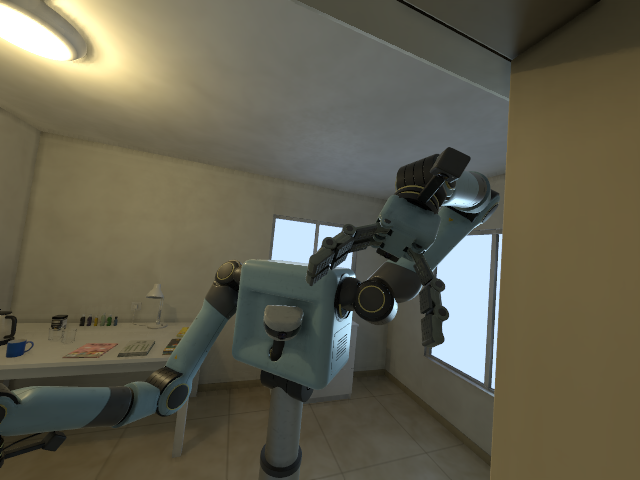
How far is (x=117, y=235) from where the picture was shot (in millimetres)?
2368

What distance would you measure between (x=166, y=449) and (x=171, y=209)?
2.109 meters

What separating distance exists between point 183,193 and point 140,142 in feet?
1.890

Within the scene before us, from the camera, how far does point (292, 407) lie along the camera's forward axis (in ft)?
2.182

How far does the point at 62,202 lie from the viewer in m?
2.232

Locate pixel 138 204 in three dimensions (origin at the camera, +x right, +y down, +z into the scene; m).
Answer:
(-1.868, -0.365, 2.434)

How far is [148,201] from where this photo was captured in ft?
8.083

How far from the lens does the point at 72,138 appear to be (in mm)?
2268

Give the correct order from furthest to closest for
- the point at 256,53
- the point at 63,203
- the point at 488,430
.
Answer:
the point at 63,203
the point at 488,430
the point at 256,53

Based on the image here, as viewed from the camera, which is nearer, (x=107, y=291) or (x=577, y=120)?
(x=577, y=120)

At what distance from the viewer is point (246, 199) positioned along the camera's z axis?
2.795 metres

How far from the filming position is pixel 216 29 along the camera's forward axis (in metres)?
0.980

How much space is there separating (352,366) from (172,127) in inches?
115.18

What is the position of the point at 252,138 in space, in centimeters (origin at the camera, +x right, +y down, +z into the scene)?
(-55.0, -82.7, 192.7)

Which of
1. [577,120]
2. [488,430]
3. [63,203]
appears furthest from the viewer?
[63,203]

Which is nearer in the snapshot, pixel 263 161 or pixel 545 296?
pixel 545 296

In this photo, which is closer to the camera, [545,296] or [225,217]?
[545,296]

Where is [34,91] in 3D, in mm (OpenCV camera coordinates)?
(-1882, -979, 1559)

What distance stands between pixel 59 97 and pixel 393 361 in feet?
13.589

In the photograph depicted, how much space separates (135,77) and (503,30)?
1857mm

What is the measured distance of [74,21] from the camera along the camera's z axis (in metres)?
1.008

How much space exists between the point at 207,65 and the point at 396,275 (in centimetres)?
136.4

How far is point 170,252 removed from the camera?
8.266 ft
